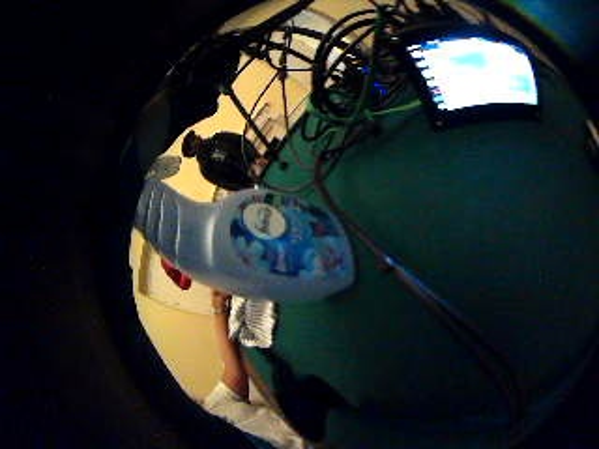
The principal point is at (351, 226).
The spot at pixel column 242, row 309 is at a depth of 24.8 centimetres.
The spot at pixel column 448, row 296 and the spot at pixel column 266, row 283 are 12.2 centimetres apart.
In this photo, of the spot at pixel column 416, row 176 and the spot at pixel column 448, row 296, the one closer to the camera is the spot at pixel column 448, row 296.
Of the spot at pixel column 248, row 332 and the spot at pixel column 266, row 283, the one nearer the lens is the spot at pixel column 266, row 283.
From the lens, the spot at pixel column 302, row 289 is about 10.1 centimetres away.
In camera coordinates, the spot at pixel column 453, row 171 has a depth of 10.4 centimetres.
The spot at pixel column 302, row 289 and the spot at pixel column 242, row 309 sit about 28.8 centimetres from each other.
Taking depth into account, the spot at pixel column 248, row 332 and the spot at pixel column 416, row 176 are 41.2 centimetres apart.
